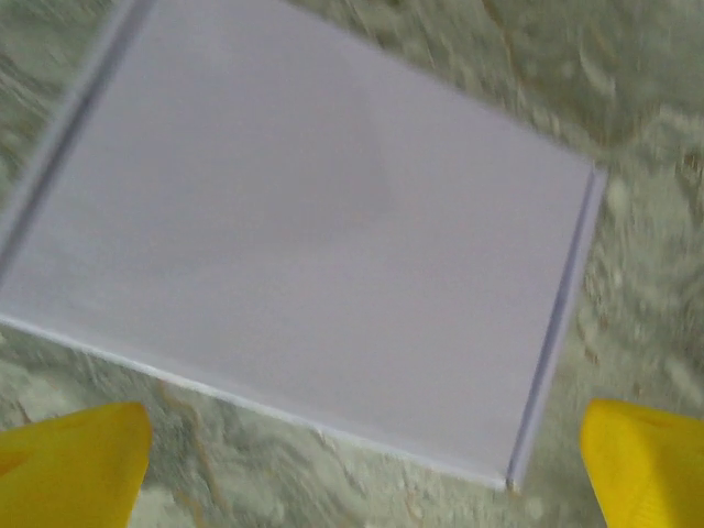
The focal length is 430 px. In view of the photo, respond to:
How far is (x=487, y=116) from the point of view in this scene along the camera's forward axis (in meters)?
0.177

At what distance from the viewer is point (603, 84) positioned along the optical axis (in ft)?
0.807

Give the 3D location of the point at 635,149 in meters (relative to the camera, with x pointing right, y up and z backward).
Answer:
(0.161, 0.067, -0.247)

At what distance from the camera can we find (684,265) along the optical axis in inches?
9.73

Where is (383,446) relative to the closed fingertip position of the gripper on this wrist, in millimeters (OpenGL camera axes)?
(8, -31, -63)

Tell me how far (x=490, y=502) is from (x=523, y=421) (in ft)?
0.210

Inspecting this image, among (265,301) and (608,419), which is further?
(265,301)

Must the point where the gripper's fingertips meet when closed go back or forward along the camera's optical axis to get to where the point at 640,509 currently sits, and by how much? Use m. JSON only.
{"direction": "back", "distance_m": 0.018}

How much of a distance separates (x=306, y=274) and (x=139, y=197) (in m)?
0.061

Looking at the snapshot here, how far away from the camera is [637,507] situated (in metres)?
0.076

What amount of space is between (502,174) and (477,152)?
1.4 centimetres

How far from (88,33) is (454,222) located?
0.175 meters

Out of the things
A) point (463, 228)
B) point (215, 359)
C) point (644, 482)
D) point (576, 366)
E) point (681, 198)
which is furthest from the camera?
point (681, 198)

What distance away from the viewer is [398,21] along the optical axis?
0.219 meters

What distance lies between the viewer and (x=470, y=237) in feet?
0.558

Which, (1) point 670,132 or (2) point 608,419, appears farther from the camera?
(1) point 670,132

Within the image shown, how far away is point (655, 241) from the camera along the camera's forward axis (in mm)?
244

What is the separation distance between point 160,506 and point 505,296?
16.3 cm

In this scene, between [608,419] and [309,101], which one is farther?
[309,101]

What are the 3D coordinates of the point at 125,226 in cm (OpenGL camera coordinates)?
(-7.6, 1.3, -14.1)

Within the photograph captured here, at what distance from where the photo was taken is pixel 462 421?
0.163m

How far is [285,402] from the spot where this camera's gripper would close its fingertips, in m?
0.063

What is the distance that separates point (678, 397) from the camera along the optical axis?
23.7 centimetres

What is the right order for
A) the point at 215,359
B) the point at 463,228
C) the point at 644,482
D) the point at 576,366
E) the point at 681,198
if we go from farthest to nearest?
the point at 681,198
the point at 576,366
the point at 463,228
the point at 215,359
the point at 644,482

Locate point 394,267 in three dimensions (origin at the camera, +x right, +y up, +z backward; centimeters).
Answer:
(1.4, -0.1, -16.1)

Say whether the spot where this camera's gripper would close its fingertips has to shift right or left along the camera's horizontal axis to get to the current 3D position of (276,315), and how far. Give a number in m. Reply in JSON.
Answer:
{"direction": "left", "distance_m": 0.029}

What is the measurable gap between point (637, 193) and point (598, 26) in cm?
10.0
